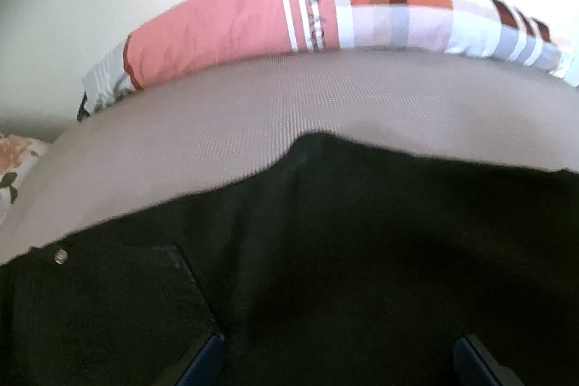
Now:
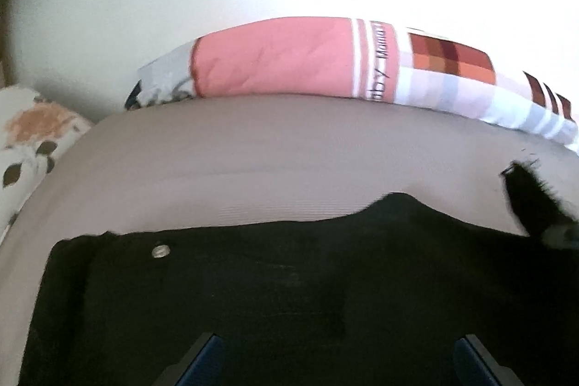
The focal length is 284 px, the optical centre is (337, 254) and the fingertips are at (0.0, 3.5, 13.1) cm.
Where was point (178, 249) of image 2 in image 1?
[79, 251]
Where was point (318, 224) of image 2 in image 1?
[234, 190]
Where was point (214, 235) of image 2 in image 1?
[109, 228]
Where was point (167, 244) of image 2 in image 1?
[66, 248]
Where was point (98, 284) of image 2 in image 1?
[23, 301]
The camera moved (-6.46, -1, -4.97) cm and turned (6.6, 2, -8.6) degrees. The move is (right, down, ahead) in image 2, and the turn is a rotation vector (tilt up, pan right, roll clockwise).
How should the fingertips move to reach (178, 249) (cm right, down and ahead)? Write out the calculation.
Same point in image 1: (79, 251)
Lens distortion: too large to triangulate
Depth by eye ≈ 17.2 cm
Right of the camera ≈ -10.9 cm
Down from the camera ≈ -0.3 cm
From the fingertips = (right, down, depth) − fingertips = (-10.9, -0.3, 17.2) − (0.0, 3.5, 13.1) = (-10.9, -3.8, 4.1) cm
Is that point where the fingertips would close? no
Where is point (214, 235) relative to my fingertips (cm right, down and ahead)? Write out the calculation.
Same point in image 1: (109, 228)
Lens distortion: too large to triangulate
Depth by eye ≈ 19.1 cm
Right of the camera ≈ -8.9 cm
Down from the camera ≈ -1.4 cm
From the fingertips = (right, down, depth) − fingertips = (-8.9, -1.4, 19.1) − (0.0, 3.5, 13.1) = (-8.9, -4.9, 6.0) cm
Is that point where the fingertips would close? no
